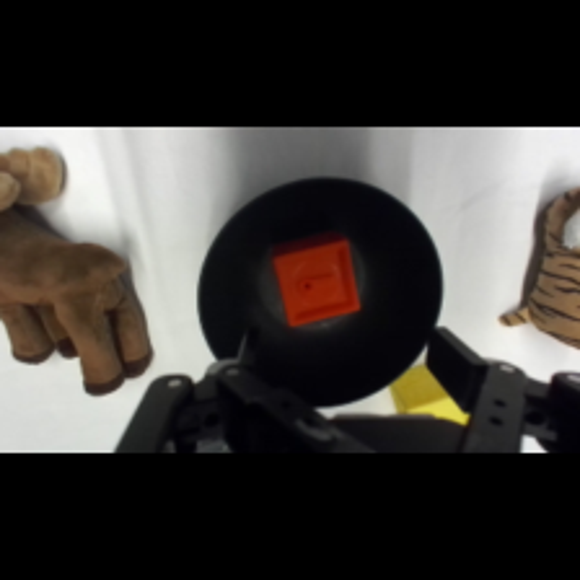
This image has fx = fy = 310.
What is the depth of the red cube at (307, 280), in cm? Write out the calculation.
Real size ≈ 5.5 cm
Edge pixels: (280, 288), (353, 269)
Size in the image = √((353 - 280)² + (288 - 269)²) = 75 px
Distance = focal length · real size / size in the image = 310 · 5.5 / 75 = 22.7 cm
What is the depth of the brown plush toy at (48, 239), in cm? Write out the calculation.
Real size ≈ 19.4 cm
Edge pixels: (22, 152), (96, 395)
Size in the image = √((96 - 22)² + (395 - 152)²) = 254 px
Distance = focal length · real size / size in the image = 310 · 19.4 / 254 = 23.7 cm
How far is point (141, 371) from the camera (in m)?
0.282
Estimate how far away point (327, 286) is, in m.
0.231
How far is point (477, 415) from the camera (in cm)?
8.0
